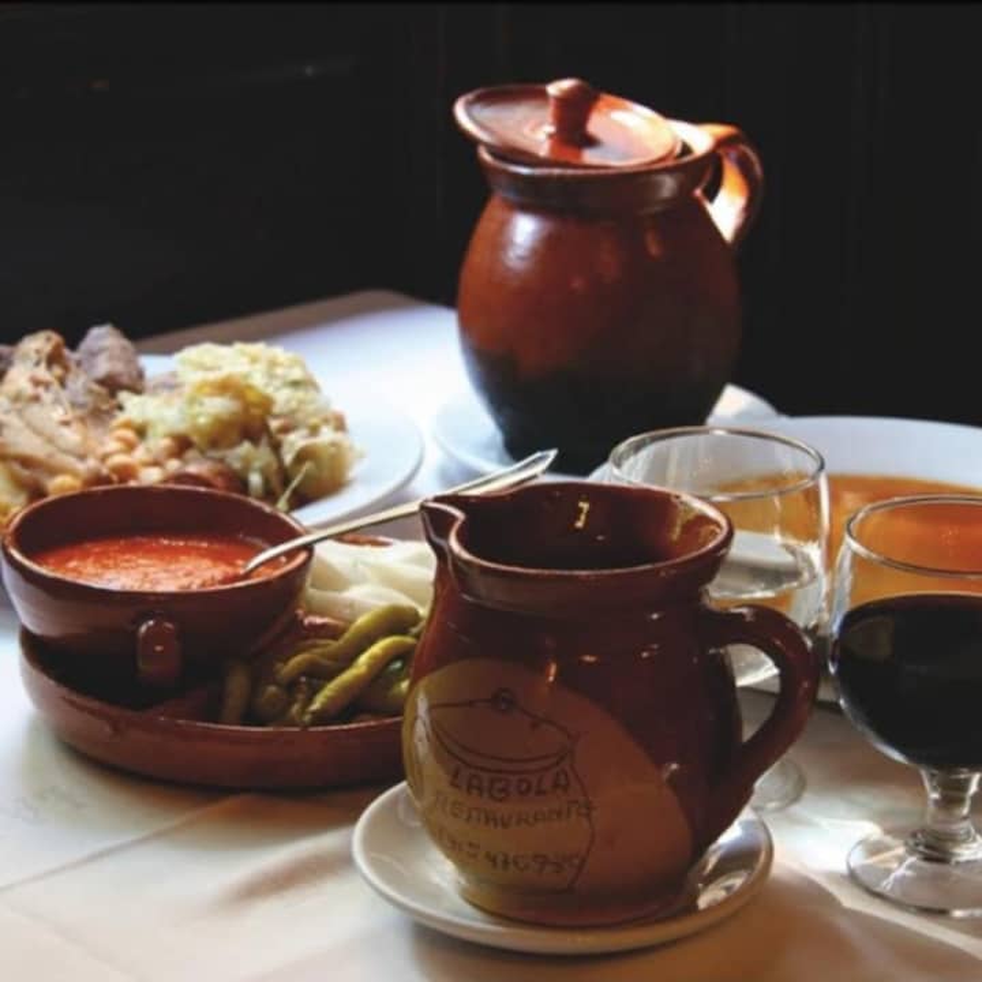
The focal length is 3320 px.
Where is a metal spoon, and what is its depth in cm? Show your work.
Location: (408, 508)
Edges: (239, 573), (555, 456)
Size in pixels = sqrt((555 - 239)^2 + (573 - 456)^2) = 337 px
Actual size ≈ 13.3 cm
Distance = focal length * actual size / size in pixels = 3320 * 13.3 / 337 = 131.0 cm
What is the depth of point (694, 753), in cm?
112.0
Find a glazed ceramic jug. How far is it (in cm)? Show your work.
Location: (587, 698)
Edges: (574, 924), (595, 486)
Size in pixels = sqrt((595 - 574)^2 + (924 - 486)^2) = 439 px
Actual size ≈ 14.7 cm
Distance = focal length * actual size / size in pixels = 3320 * 14.7 / 439 = 111.2 cm
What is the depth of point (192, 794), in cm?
124.9
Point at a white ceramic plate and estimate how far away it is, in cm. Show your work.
Location: (450, 914)
Edges: (356, 865), (749, 898)
Size in pixels = sqrt((749 - 356)^2 + (898 - 865)^2) = 394 px
Actual size ≈ 13.6 cm
Distance = focal length * actual size / size in pixels = 3320 * 13.6 / 394 = 114.6 cm
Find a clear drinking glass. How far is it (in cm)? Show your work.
Location: (761, 536)
Edges: (718, 427), (799, 795)
Size in pixels = sqrt((799 - 718)^2 + (795 - 427)^2) = 377 px
Actual size ≈ 14.1 cm
Distance = focal length * actual size / size in pixels = 3320 * 14.1 / 377 = 124.2 cm
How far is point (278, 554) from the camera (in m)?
1.305
